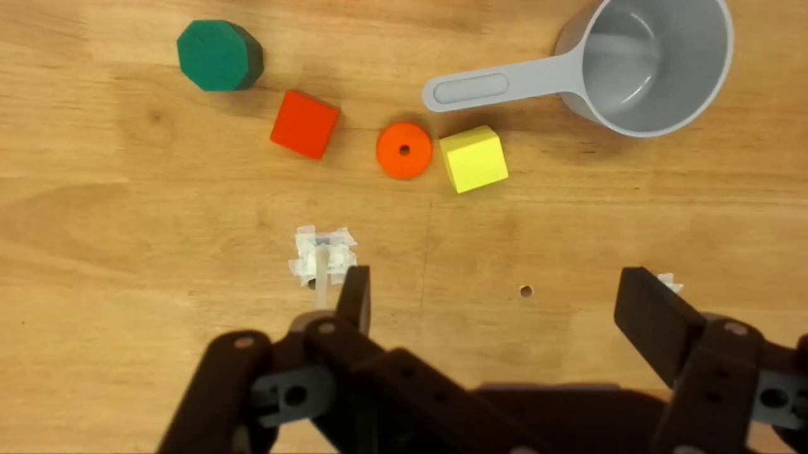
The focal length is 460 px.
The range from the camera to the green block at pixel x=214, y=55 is 25cm.
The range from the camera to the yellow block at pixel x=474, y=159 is 29cm.
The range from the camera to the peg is 33cm.
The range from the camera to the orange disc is 31cm.
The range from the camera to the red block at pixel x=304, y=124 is 27cm.
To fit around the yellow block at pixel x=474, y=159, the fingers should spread 4cm.
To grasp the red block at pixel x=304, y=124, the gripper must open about 3cm.
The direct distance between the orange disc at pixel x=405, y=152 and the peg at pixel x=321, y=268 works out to 10cm.
